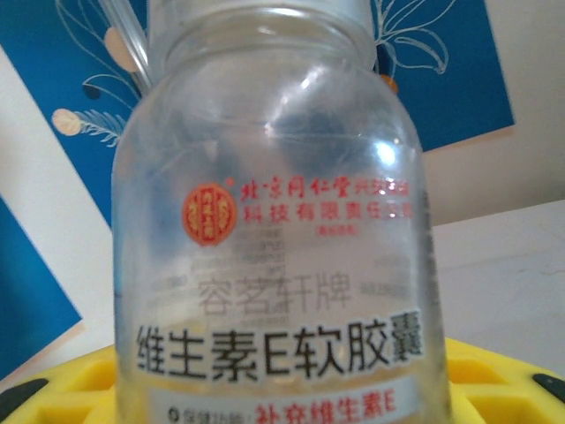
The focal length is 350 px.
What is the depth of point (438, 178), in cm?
65.5
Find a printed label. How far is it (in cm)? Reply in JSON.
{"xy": [391, 401], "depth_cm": 4.8}
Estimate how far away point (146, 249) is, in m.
0.054
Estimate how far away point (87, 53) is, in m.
0.687
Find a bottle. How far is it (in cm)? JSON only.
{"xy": [277, 299], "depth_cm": 4.8}
